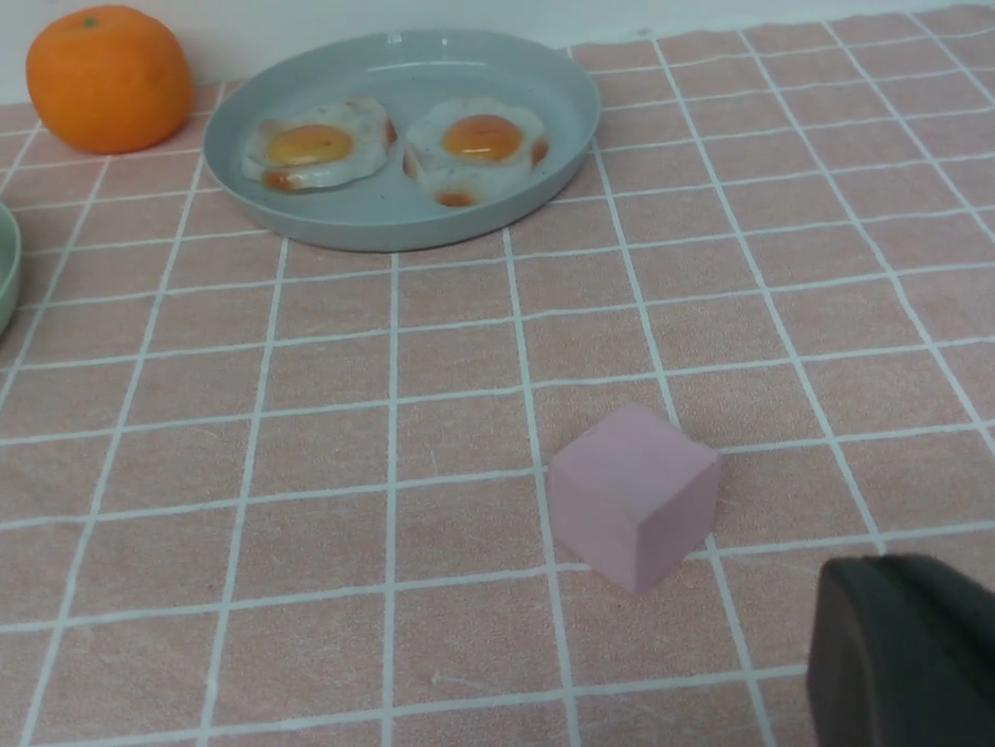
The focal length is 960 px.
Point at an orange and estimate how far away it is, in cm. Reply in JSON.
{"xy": [107, 67], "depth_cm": 46.0}
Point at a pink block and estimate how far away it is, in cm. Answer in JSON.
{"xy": [633, 477], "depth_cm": 26.2}
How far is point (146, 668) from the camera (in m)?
0.271
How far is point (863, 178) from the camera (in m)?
0.428
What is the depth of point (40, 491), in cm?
32.3
